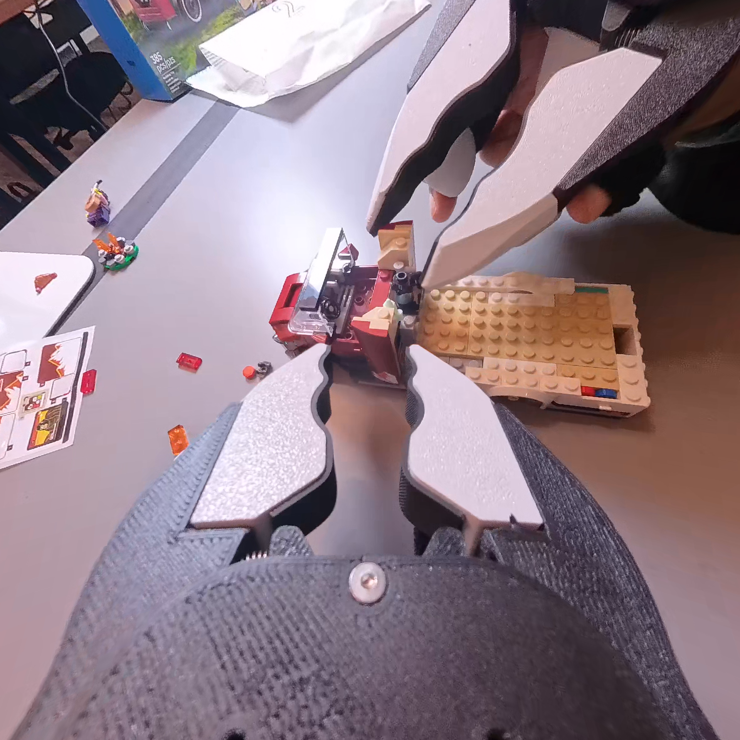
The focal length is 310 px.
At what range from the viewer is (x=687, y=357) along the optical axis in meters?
0.15

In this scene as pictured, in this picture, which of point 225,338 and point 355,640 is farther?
point 225,338

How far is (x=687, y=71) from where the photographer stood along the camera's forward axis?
0.09 meters

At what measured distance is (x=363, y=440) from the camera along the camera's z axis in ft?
0.54

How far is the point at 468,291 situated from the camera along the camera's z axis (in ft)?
0.56

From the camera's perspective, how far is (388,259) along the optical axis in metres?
0.15

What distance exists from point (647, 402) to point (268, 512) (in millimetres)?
153

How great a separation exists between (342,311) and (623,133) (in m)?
0.12

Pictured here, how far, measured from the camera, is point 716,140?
16.1 centimetres

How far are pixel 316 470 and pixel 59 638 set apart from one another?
189mm

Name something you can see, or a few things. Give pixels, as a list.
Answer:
- half-built red-and-tan brick camper (352, 320)

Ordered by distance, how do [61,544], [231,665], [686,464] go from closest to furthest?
[231,665], [686,464], [61,544]

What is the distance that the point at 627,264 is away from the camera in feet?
0.60

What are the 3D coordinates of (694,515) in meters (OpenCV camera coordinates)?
(0.132, 0.059, 0.126)

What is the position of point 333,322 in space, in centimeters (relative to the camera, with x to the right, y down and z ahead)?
(-1.8, -2.3, 15.2)

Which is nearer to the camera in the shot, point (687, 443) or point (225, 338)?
point (687, 443)

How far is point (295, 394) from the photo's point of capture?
0.10m

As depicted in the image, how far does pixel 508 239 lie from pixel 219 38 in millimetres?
477
